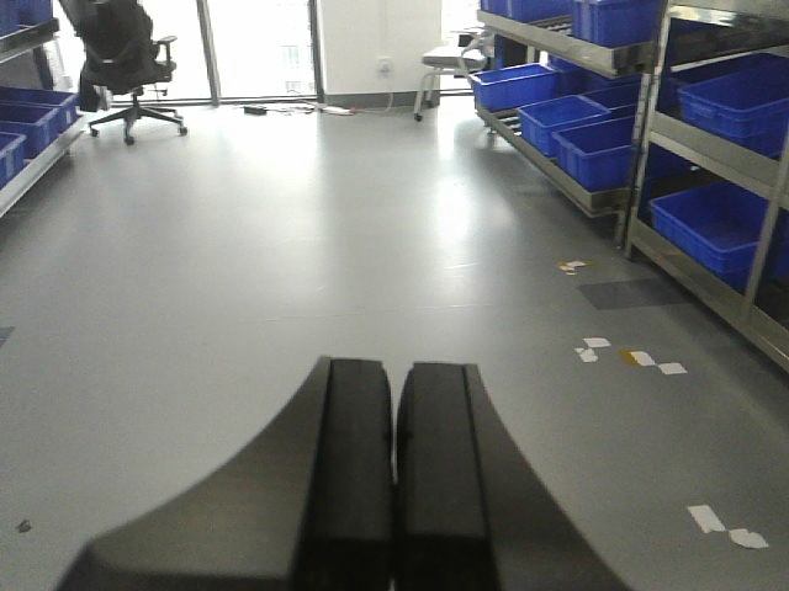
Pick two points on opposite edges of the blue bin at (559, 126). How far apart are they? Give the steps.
Physical size ~ 43.0 cm
Opposite edges: (521, 135), (610, 114)
Size in pixels = sqrt((610 - 521)**2 + (135 - 114)**2) = 91 px
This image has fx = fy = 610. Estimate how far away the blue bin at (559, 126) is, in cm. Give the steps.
Depth = focal length * physical size / size in pixels = 610 * 43.0 / 91 = 288.2 cm
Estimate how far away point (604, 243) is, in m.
2.433
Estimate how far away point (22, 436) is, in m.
1.528
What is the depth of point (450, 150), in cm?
363.6
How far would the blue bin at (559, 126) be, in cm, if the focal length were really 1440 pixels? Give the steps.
Depth = focal length * physical size / size in pixels = 1440 * 43.0 / 91 = 680.4 cm
